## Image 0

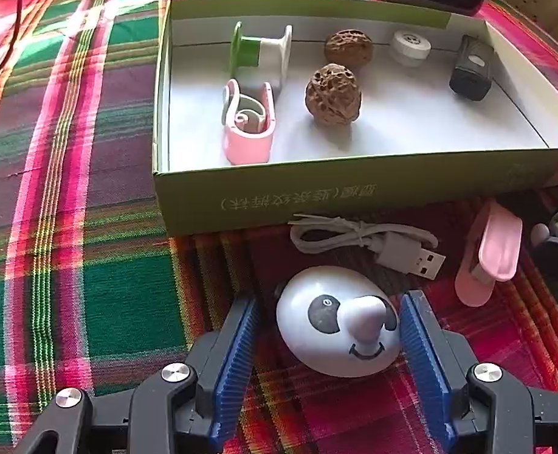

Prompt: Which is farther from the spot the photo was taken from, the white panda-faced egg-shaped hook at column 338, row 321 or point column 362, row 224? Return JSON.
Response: {"estimate": "point column 362, row 224"}

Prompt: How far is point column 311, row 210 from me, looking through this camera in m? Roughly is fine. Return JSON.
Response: {"estimate_m": 0.14}

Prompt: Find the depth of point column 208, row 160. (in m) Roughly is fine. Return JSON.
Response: {"estimate_m": 0.16}

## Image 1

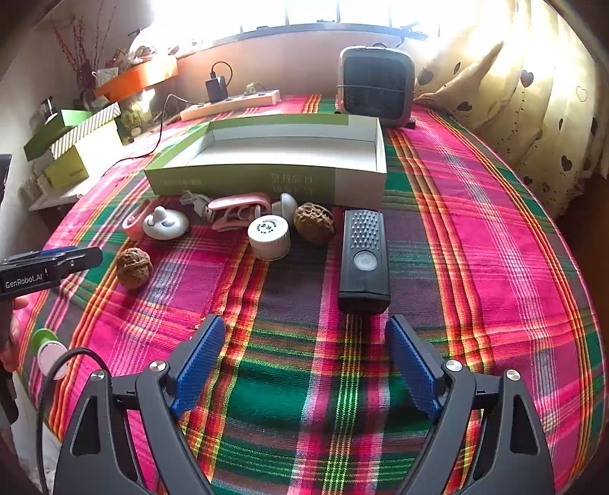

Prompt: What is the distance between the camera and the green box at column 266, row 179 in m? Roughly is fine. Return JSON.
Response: {"estimate_m": 0.18}

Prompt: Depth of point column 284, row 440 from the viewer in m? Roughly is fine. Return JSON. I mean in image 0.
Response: {"estimate_m": 0.11}

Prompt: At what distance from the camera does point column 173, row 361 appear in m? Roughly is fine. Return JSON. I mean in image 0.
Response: {"estimate_m": 0.12}

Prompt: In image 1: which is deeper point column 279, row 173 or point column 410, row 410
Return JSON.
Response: {"estimate": "point column 279, row 173"}

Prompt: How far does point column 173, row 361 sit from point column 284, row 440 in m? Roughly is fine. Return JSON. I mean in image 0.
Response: {"estimate_m": 0.04}

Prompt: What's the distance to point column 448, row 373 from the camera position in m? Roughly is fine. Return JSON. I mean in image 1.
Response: {"estimate_m": 0.06}

